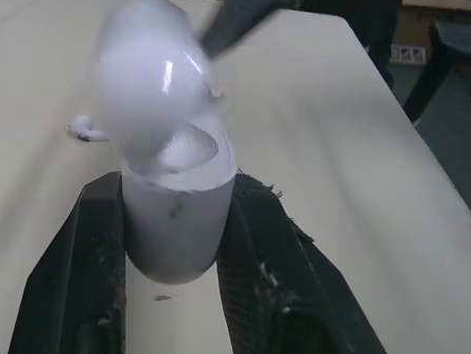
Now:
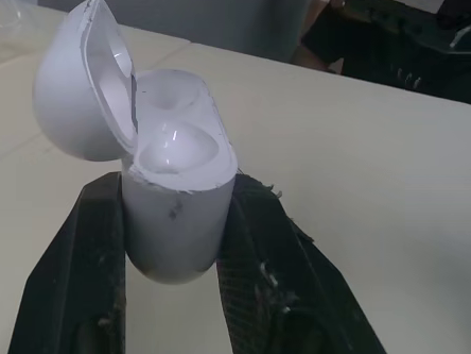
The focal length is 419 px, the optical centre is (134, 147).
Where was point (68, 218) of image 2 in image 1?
on the gripper
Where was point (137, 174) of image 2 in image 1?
moved
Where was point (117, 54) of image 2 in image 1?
moved
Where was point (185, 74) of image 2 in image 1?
moved
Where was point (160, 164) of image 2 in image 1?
moved
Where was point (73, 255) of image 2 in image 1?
on the gripper
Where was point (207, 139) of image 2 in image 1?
moved
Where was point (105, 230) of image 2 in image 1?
on the gripper
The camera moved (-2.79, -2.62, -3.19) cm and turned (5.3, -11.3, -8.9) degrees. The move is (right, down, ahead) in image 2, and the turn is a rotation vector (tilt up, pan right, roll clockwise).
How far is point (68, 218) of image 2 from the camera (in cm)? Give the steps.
Same point in image 1: it moves with the camera, so can't triangulate
Depth by eye ≈ 7.3 cm
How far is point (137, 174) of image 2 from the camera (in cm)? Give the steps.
Same point in image 1: it moved, so can't triangulate
Depth by eye ≈ 7.0 cm
